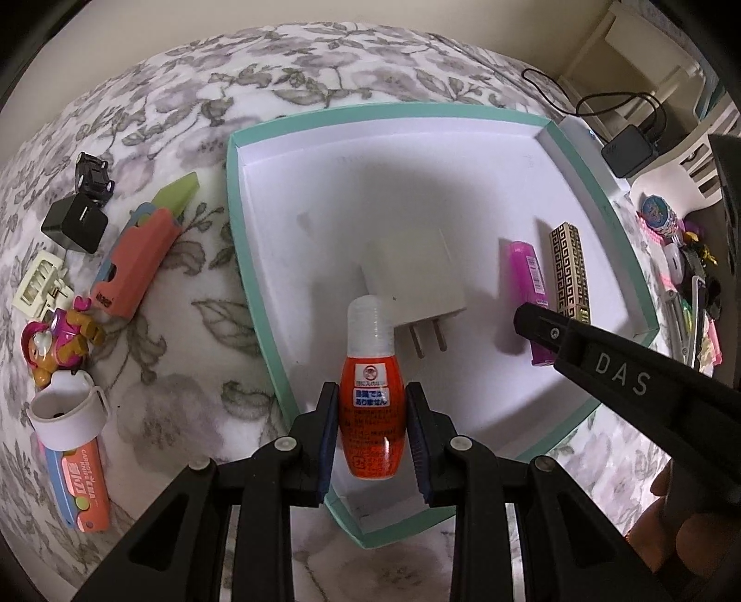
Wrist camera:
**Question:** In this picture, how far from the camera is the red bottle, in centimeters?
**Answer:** 10.2

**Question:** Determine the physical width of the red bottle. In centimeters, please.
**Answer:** 2.4

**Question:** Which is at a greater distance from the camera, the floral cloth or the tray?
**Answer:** tray

